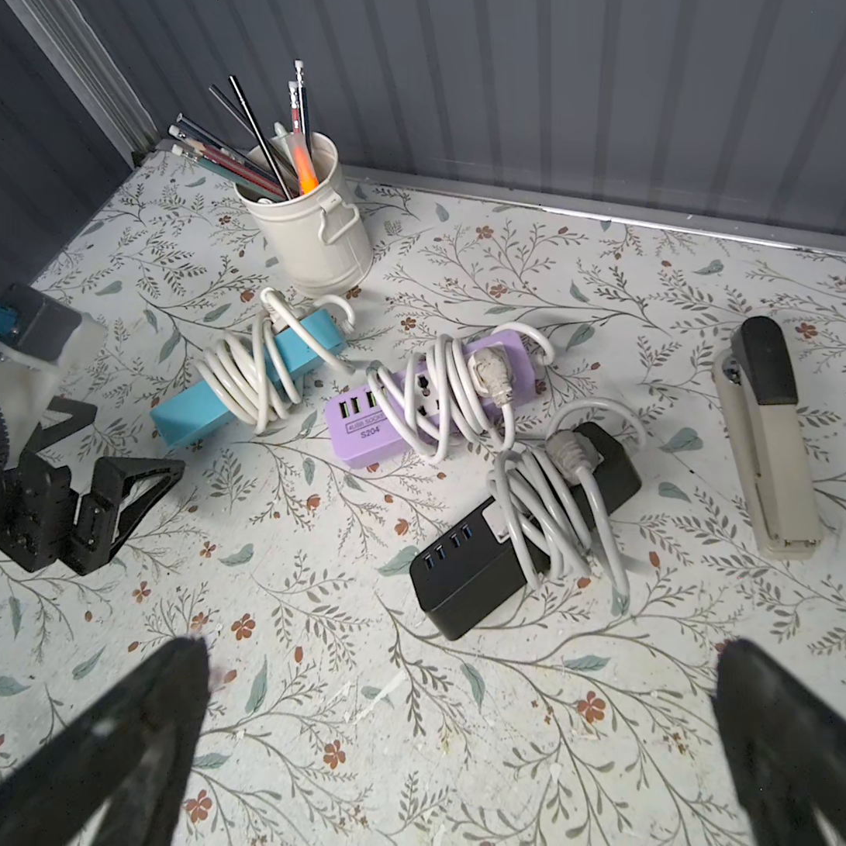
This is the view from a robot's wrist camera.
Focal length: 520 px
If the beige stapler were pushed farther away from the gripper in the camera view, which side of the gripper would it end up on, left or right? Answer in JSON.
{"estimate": "right"}

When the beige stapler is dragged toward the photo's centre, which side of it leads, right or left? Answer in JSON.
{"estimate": "left"}

